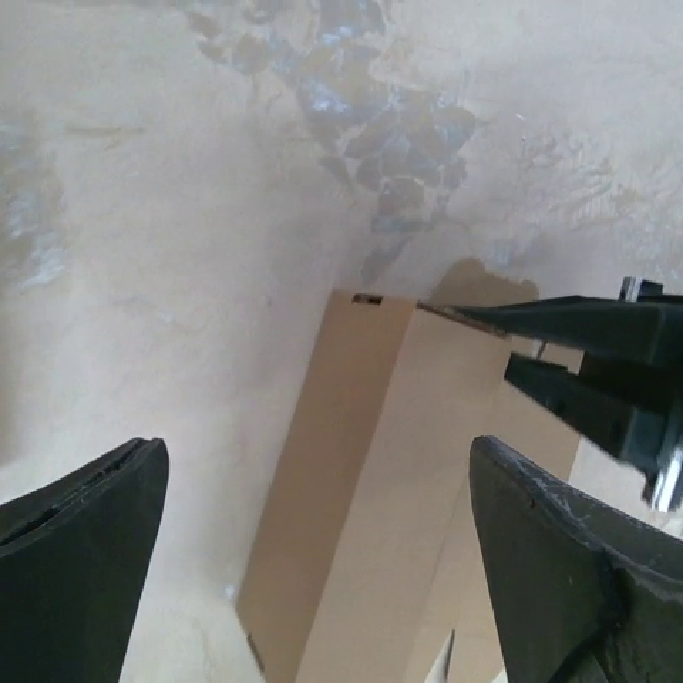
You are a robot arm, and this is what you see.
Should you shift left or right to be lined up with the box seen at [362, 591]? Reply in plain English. To center on the box seen at [362, 591], the arm must translate right.
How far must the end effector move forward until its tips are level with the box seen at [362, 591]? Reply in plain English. The remaining forward travel before the fingers are even with the box seen at [362, 591] is 1.4 centimeters.
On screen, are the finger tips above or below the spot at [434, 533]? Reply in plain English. In the photo, the finger tips are above the spot at [434, 533].
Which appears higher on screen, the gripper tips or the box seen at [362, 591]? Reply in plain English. The gripper tips are higher in the image.
